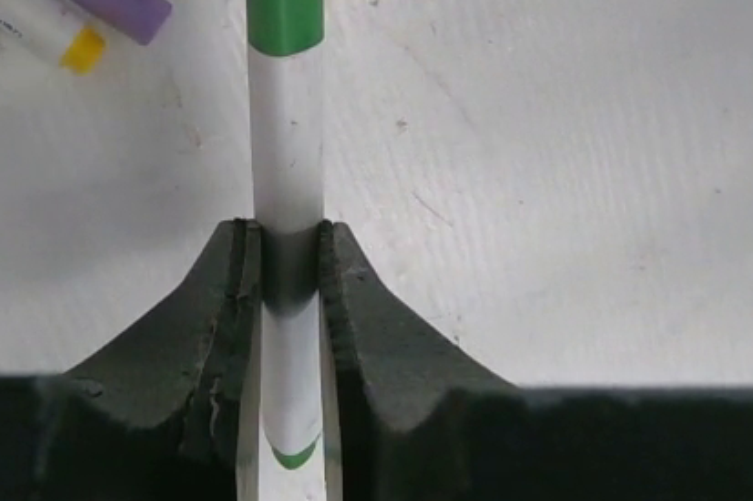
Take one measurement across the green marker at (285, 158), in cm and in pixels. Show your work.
Physical size: about 1.2 cm
Edges: (252, 158), (321, 158)
Size in the image = 321 - 252 = 69 px
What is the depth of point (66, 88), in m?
0.193
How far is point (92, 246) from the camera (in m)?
0.200
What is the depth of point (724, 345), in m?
0.247
